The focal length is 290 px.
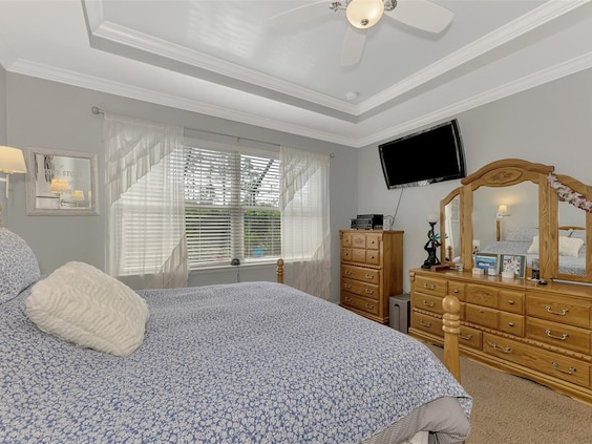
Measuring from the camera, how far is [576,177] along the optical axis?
2349mm

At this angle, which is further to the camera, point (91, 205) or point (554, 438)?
point (91, 205)

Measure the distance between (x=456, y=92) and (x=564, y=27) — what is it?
967 mm

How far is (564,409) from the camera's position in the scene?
1910mm

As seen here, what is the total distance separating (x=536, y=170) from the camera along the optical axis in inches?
99.9

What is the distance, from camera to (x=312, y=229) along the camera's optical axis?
13.4 feet

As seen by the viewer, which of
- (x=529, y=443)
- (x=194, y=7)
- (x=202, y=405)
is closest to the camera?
(x=202, y=405)

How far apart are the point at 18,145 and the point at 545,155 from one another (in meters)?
4.63

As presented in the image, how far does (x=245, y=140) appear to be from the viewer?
12.0 feet

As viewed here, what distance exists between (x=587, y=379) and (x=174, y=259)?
11.8 ft

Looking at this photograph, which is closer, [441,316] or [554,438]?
[554,438]

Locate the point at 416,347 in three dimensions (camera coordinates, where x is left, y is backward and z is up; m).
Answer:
(-0.54, -1.28, -0.56)

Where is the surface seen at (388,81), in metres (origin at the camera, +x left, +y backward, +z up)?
(-0.98, -3.03, 1.48)

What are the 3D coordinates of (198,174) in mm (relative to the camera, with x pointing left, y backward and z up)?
(1106, -3401, 542)

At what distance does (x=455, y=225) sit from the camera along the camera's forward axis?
3.18m

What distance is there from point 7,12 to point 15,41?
0.39 meters

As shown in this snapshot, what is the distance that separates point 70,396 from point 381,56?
3.00m

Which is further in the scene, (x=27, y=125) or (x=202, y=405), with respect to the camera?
(x=27, y=125)

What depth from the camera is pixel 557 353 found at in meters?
2.10

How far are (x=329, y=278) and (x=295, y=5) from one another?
317 centimetres

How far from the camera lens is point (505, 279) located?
8.36 feet

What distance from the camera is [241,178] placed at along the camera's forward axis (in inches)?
145

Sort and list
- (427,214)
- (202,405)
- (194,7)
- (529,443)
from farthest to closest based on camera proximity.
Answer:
(427,214) > (194,7) > (529,443) > (202,405)
